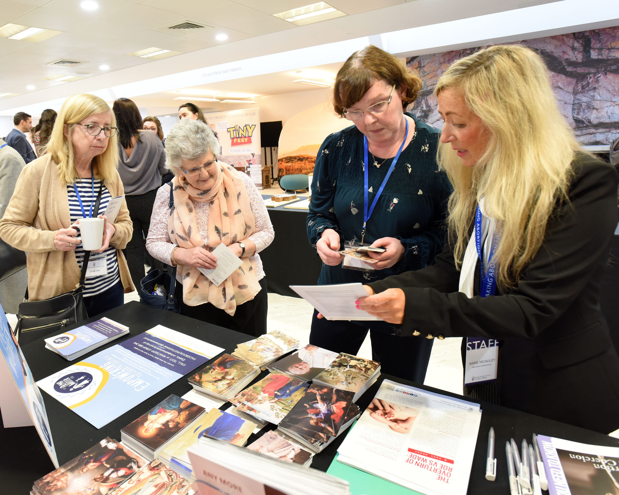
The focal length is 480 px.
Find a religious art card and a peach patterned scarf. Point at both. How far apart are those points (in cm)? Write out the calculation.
Religious art card: at (163, 422), depth ≈ 89.9 cm
Peach patterned scarf: at (220, 231), depth ≈ 149.7 cm
Gap in the image plane ≈ 37.6 cm
Depth gap = 149.7 - 89.9 = 59.8 cm
Distance = √(gap in the image plane² + depth gap²) = √(37.6² + 59.8²) = 70.6 cm
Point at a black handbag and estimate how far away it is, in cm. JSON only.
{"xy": [54, 307], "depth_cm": 140.0}
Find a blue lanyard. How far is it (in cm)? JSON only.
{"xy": [384, 181], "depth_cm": 125.8}
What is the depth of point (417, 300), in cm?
91.7
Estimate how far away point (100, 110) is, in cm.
152.3
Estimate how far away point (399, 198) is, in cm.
124.7
